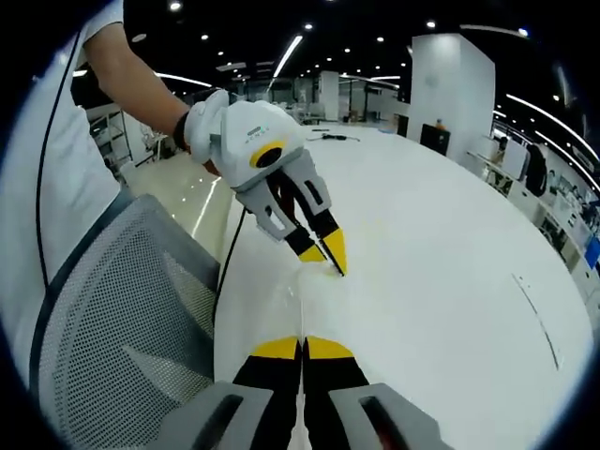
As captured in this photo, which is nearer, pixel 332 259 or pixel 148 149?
pixel 332 259

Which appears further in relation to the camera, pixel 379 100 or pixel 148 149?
pixel 379 100

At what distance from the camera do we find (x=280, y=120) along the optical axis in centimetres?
12.3

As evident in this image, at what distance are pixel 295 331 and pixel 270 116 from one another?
21.9 centimetres

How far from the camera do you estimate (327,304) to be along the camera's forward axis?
242 millimetres

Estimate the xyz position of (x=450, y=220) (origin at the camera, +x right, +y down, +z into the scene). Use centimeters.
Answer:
(37.4, -4.3, 38.9)

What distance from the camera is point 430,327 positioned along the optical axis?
7.90 inches

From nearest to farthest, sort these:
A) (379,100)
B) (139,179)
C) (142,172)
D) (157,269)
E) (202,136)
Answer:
1. (202,136)
2. (157,269)
3. (139,179)
4. (142,172)
5. (379,100)

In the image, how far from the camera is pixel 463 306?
0.215 meters

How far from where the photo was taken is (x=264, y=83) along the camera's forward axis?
4.530m

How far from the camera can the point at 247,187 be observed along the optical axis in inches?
7.02

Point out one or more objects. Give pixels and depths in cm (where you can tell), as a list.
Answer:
- bag (301, 305): 24.3 cm
- white shirt (56, 169)

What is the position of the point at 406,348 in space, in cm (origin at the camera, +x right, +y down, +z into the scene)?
(12.7, 13.3, 18.6)

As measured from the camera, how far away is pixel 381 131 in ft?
4.630

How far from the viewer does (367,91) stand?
4.215 metres

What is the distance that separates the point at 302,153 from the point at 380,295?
207 mm

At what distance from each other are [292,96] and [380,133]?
4.936m

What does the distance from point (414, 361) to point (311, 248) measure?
0.606 ft
